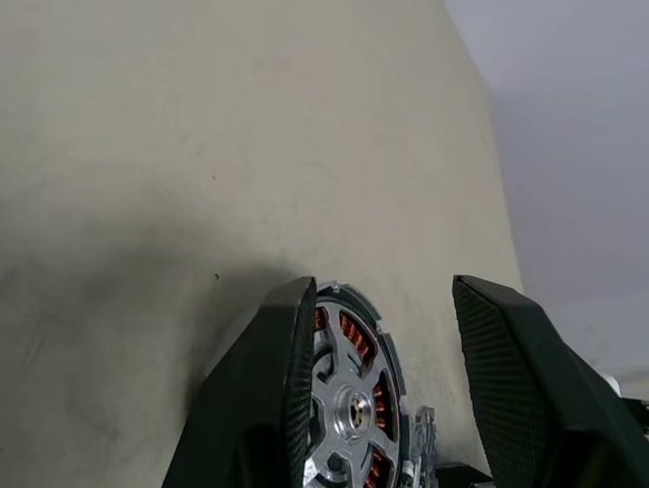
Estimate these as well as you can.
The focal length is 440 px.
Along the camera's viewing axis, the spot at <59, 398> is 10cm out.
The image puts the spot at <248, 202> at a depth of 17cm.
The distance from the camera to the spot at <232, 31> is 19cm.
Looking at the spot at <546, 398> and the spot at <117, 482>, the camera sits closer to the spot at <546, 398>.
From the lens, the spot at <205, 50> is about 17cm away.
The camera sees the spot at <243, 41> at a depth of 20cm.
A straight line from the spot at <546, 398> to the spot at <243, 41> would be 19cm long.
